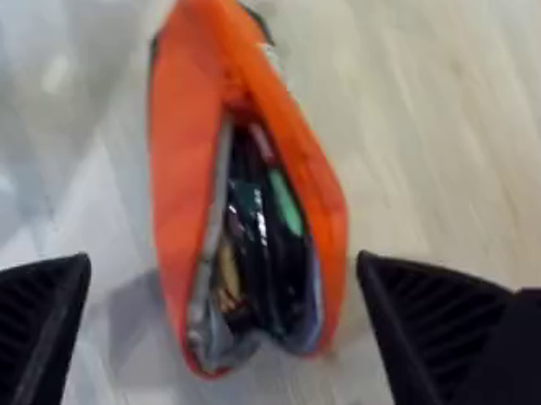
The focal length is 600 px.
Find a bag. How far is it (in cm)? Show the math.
Position in the image: (250, 204)
Opposite edges: (237, 1), (257, 345)
Size in the image = √((257 - 237)² + (345 - 1)²) = 345 px
True size ≈ 20.6 cm
Depth = focal length · true size / size in the image = 600 · 20.6 / 345 = 35.8 cm
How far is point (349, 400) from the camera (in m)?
0.386
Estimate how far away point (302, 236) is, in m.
0.350
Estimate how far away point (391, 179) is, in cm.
39.1
